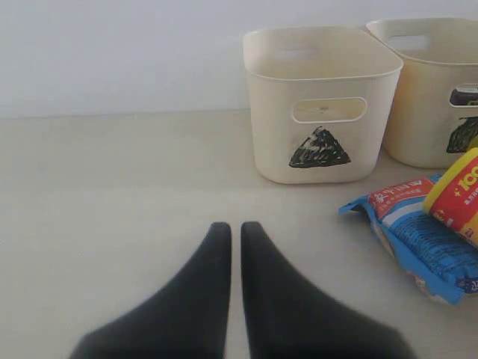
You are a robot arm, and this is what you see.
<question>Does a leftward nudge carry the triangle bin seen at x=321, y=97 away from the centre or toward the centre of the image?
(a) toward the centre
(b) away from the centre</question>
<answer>(a) toward the centre</answer>
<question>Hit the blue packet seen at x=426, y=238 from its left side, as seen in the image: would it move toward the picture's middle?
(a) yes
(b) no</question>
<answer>(b) no</answer>
